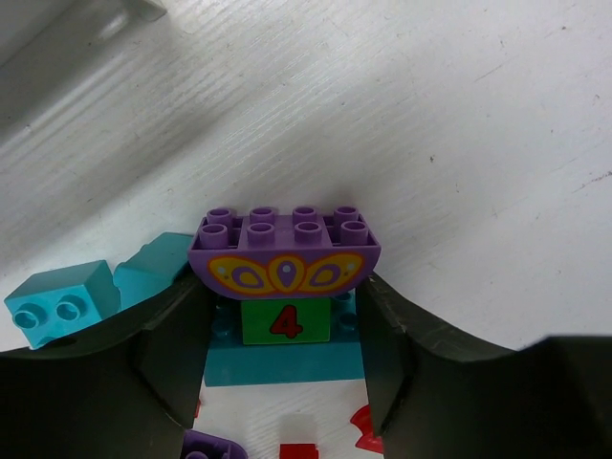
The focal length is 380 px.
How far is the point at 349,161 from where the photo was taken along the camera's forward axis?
144 mm

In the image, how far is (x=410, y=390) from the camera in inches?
2.81

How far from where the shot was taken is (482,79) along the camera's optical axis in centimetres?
13.5

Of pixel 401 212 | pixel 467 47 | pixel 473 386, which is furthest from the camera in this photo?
pixel 401 212

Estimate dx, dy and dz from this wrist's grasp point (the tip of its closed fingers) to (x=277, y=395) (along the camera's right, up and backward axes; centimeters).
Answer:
(-0.5, -6.6, -4.1)

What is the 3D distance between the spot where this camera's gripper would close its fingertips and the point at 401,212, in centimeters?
5.4

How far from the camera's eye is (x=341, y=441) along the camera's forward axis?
207 mm

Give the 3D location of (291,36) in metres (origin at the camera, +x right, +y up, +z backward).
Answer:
(-0.003, 0.066, -0.125)

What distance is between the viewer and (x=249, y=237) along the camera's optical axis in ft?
0.393

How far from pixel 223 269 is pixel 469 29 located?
0.382 feet

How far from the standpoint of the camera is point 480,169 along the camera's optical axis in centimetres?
14.8

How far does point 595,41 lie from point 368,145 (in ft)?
0.284

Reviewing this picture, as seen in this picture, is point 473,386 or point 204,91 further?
point 204,91

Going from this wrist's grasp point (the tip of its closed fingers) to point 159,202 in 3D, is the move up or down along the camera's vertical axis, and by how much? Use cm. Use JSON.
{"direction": "up", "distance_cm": 2.9}

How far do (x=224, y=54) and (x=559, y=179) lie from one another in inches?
5.51

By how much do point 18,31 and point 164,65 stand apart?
4.0cm

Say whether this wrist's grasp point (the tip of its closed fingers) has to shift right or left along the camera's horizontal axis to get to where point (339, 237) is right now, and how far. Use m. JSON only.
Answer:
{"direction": "right", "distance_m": 0.019}

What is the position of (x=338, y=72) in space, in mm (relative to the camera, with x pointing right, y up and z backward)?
(14, 56, -131)

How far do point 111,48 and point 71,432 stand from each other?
116mm

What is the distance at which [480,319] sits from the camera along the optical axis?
179 mm

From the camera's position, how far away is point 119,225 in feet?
0.486

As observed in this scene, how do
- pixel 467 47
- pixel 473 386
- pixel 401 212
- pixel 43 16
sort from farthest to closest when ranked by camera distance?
pixel 401 212 → pixel 467 47 → pixel 43 16 → pixel 473 386

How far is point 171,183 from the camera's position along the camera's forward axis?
143 millimetres

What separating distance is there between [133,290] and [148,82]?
0.071 meters

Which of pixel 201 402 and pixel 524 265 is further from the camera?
pixel 201 402

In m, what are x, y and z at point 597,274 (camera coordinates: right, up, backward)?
(0.139, -0.019, -0.173)
